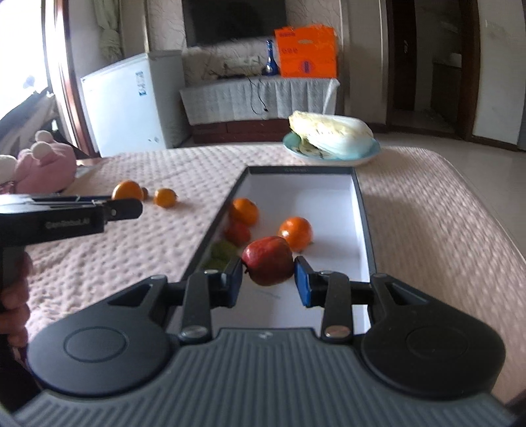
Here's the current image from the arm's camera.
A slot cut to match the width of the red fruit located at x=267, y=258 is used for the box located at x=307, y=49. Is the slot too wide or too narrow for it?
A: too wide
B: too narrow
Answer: B: too narrow
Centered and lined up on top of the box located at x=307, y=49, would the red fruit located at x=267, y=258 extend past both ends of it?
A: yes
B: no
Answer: B: no
